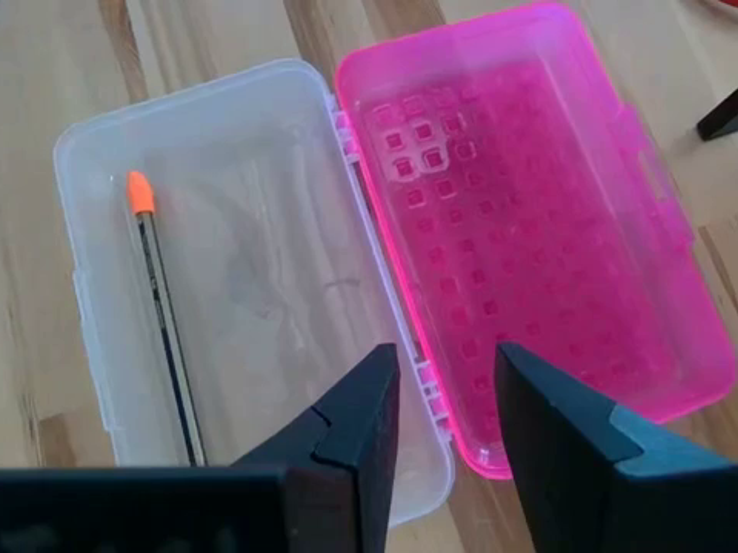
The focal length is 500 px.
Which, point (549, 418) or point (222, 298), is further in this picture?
point (222, 298)

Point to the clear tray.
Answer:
(237, 200)

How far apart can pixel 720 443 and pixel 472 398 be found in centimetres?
12.6

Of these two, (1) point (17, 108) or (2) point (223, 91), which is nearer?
(2) point (223, 91)

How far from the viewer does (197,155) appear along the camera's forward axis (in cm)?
27.8

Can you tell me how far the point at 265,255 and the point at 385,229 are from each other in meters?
0.066

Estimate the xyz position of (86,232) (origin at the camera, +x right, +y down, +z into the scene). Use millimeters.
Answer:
(-134, -21, 247)

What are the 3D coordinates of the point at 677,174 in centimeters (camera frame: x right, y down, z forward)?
(17.3, -5.8, 26.8)

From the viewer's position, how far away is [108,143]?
0.255 meters

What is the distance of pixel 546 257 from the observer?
256 mm

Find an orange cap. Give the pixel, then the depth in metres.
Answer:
[140,194], 0.267 metres

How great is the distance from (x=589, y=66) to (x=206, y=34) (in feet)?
0.708

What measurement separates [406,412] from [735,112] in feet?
0.749

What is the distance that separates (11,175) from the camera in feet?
0.920

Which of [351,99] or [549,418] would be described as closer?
[549,418]

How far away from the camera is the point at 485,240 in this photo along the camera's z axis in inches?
10.21

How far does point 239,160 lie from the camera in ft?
0.904

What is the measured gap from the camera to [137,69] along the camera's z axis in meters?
0.292

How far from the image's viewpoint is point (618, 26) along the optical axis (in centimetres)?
28.8

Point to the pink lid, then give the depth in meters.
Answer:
(551, 231), 0.259 meters
